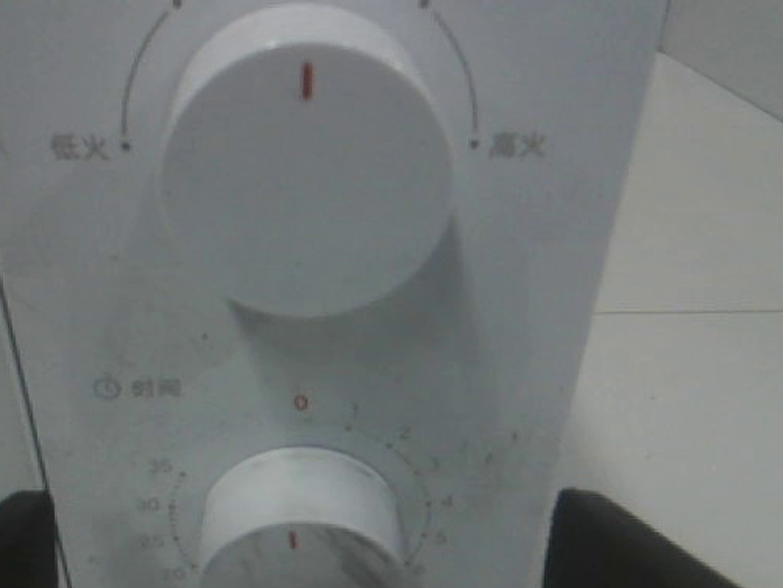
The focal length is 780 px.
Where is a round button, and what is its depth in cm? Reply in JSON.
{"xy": [306, 175], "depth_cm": 9.4}
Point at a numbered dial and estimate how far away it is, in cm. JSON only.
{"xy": [301, 545], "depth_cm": 12.8}
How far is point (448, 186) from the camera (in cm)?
9.5
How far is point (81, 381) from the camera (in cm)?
13.0
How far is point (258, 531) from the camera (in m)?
0.13
